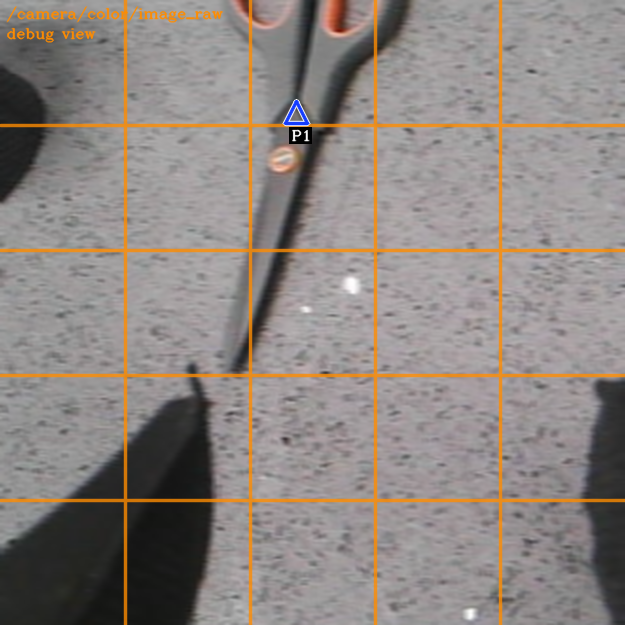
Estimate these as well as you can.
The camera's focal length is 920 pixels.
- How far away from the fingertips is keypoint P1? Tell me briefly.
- Around 9.7 inches, I'd say.
